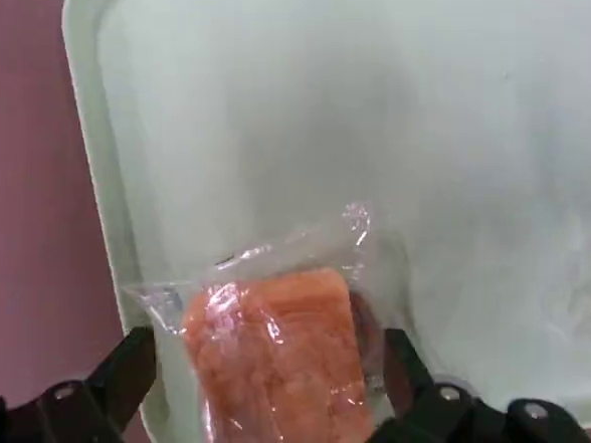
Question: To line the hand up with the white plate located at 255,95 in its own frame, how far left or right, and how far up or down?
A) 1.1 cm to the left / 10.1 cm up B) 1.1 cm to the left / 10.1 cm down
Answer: A

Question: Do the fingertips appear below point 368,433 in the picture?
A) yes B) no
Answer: B

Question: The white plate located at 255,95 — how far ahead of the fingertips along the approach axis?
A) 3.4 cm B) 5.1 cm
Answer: B

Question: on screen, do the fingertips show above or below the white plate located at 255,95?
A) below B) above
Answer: A

